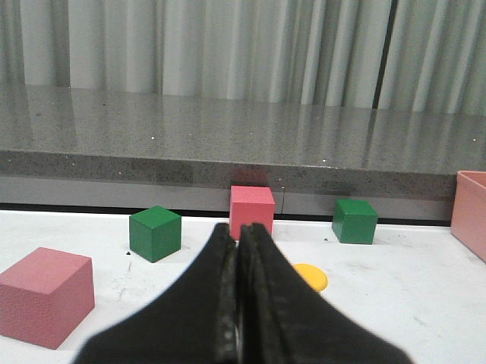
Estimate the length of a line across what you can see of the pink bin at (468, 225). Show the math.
Physical size ≈ 11.5 cm
Opposite edges: (468, 171), (468, 246)
Apparent size = 246 - 171 = 75 px
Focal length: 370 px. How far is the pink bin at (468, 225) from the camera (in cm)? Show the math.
Distance = focal length * physical size / apparent size = 370 * 11.5 / 75 = 56.7 cm
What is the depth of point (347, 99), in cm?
122.5
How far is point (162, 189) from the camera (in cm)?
58.4
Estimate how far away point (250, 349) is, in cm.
8.4
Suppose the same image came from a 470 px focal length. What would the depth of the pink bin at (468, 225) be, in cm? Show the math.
Distance = focal length * physical size / apparent size = 470 * 11.5 / 75 = 72.1 cm
